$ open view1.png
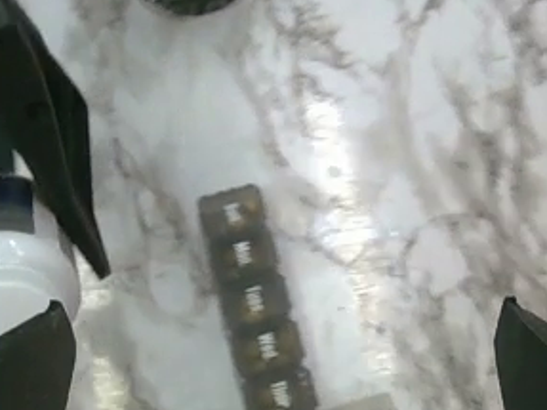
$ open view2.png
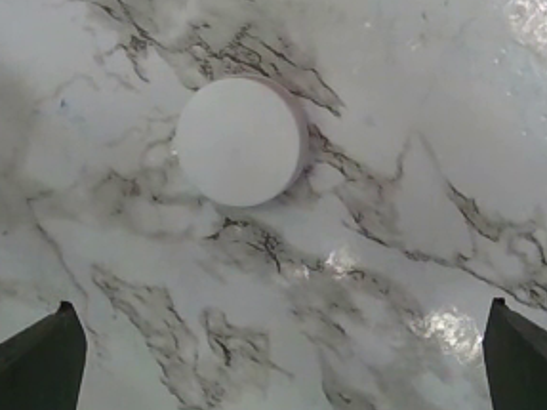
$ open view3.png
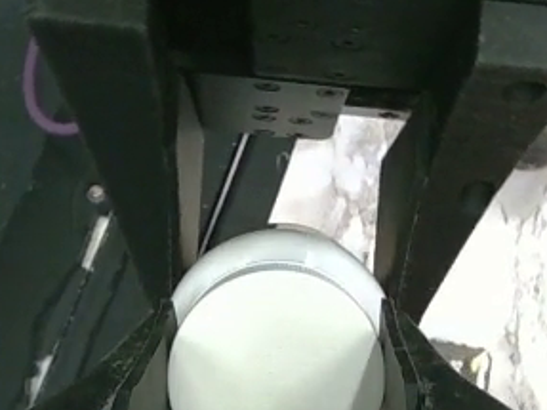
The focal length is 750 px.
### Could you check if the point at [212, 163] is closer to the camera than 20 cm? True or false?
false

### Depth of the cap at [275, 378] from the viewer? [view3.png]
13.0 cm

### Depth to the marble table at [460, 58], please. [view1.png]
50.7 cm

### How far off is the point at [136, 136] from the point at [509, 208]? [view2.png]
11.9 cm

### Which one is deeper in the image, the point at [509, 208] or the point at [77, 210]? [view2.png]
the point at [77, 210]

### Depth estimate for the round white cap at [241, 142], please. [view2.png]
22.4 cm

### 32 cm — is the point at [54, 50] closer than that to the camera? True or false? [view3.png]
true

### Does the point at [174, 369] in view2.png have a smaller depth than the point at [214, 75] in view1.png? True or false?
true

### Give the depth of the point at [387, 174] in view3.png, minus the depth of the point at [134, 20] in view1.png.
-32.4 cm

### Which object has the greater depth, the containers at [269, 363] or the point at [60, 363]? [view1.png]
the containers at [269, 363]

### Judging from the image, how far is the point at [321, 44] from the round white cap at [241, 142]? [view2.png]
3.7 cm

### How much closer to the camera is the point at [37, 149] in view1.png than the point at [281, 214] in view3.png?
21.3 cm

